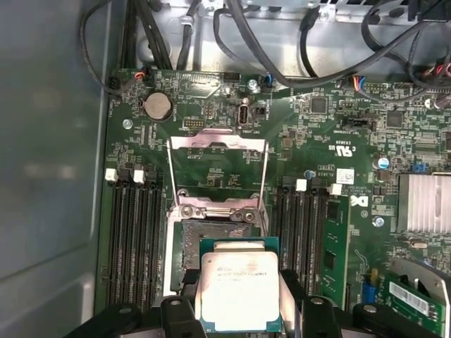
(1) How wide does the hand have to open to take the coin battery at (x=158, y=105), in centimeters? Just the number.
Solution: 2.4
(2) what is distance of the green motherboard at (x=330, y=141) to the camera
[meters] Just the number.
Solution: 0.212
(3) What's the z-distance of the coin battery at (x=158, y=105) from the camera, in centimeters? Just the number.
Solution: 21.1
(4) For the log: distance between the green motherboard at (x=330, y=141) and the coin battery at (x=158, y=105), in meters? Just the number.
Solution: 0.133
